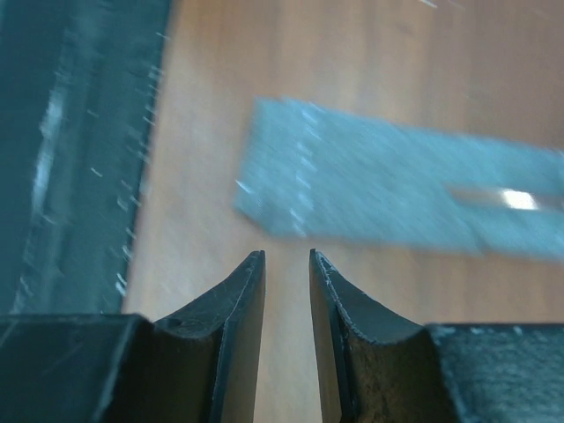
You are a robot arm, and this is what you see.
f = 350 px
the point at 430,138 depth (from camera): 24.3 centimeters
closer one (the case at pixel 379,186, the point at 395,33): the case at pixel 379,186
camera-to-point at 110,244 distance: 23.5 centimeters
